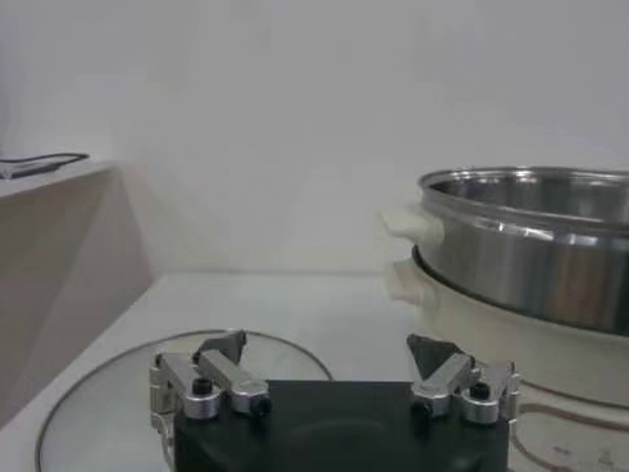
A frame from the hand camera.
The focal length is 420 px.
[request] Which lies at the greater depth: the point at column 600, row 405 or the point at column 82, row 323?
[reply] point at column 82, row 323
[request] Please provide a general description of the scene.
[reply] A white surface stands against a plain pale wall, with a cream and stainless steel cooking appliance on the right and a round, transparent, rimmed object lying flat on the left. A ledge with a dark cable on it is visible at the far left. The black body and metal-linked jaws of a gripper occupy the lower centre of the view.
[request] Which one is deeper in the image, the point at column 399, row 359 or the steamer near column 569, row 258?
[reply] point at column 399, row 359
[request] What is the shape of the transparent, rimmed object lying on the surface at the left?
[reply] Round and disc-like.
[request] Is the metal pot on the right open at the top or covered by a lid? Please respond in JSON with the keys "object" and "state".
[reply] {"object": "metal pot", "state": "open"}
